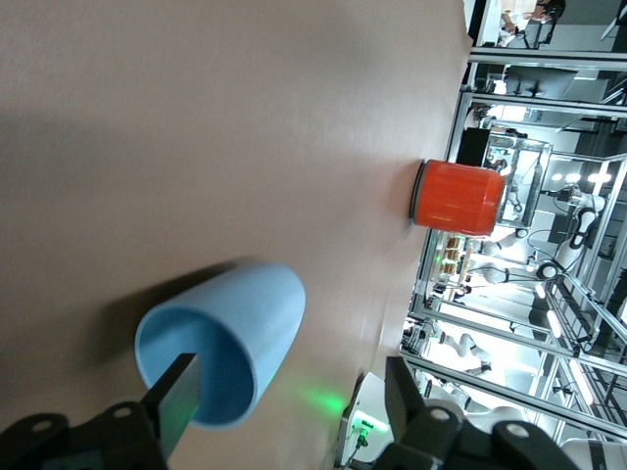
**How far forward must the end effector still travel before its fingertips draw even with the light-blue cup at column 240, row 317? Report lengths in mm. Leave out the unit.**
44

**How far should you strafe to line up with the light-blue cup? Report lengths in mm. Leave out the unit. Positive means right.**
-31

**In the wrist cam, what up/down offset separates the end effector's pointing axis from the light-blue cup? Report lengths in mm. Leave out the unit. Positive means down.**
-16

